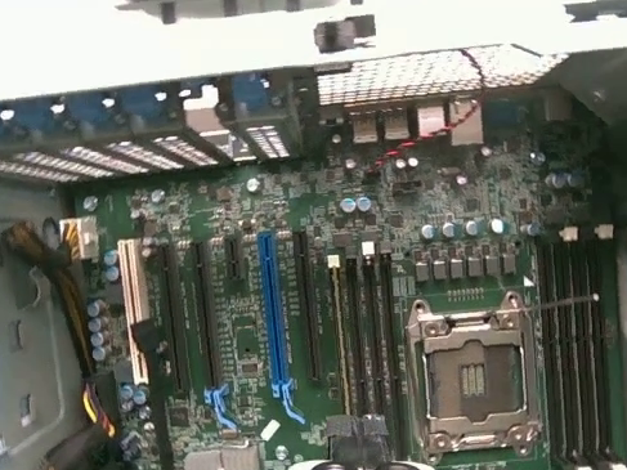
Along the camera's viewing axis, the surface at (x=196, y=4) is 33 centimeters out.
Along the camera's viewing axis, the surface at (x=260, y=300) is 31 centimeters out.
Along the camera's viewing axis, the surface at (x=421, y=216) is 30 centimeters out.
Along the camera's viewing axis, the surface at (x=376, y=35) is 16 centimeters out.
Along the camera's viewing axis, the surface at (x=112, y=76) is 16 centimeters out.
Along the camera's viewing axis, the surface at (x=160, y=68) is 16 centimeters out.
